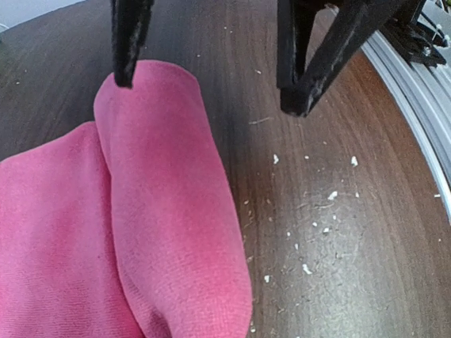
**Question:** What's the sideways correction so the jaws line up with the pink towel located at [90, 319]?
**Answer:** Close to 5.6 centimetres left.

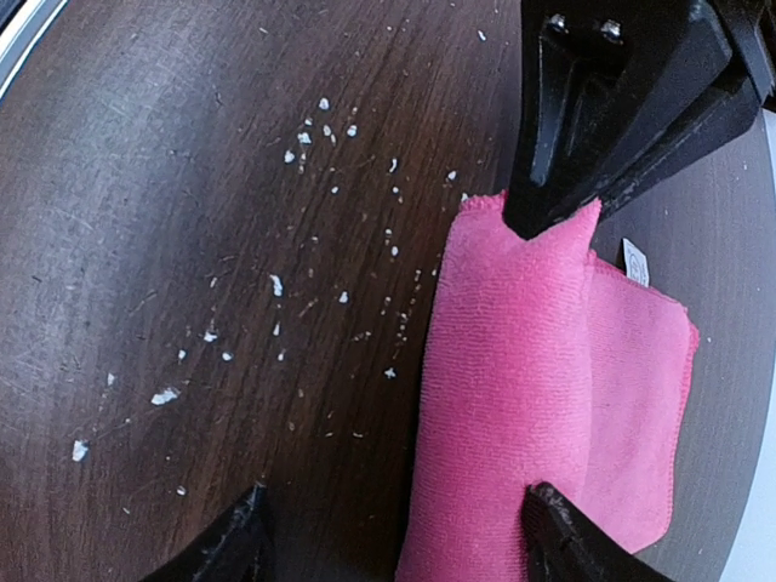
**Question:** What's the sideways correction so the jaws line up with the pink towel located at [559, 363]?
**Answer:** Close to 4.1 centimetres right.

